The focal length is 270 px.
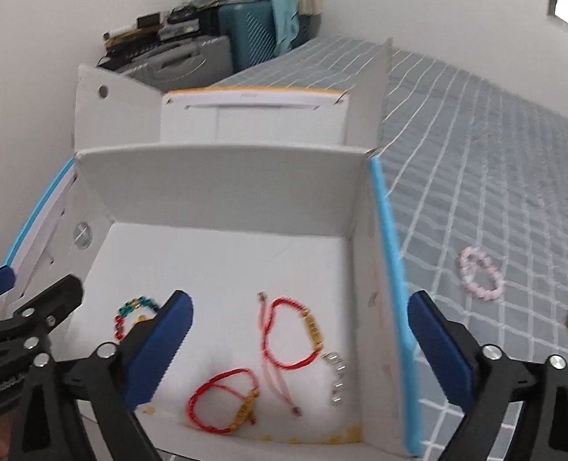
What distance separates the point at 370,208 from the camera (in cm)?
20.7

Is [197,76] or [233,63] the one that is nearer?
[197,76]

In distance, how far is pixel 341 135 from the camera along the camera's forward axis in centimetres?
42.8

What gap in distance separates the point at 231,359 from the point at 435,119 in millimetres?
676

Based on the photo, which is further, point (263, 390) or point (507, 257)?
point (507, 257)

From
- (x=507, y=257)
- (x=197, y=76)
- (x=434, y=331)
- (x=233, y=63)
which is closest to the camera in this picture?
(x=434, y=331)

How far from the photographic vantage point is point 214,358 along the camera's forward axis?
0.733 feet

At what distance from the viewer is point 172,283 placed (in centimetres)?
27.3

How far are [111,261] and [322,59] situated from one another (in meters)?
0.923

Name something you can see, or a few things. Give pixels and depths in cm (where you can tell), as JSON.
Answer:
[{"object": "open white cardboard box", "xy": [226, 189], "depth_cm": 26.8}, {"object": "pink bead bracelet", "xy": [481, 273]}, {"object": "multicoloured bead bracelet", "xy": [132, 307]}, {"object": "grey checked bedspread", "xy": [516, 162], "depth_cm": 44.7}]

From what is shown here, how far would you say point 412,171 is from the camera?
410 mm

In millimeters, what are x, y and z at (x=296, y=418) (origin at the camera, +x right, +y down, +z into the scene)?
(8, 158, 188)

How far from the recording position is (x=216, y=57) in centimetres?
73.2

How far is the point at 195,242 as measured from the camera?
30.9cm

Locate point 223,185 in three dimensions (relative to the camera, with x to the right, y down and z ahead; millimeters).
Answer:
(-61, -45, 265)

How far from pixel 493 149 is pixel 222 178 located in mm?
614

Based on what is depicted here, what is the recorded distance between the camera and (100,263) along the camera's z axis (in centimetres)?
28.9

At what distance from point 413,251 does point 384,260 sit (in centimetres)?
16.0
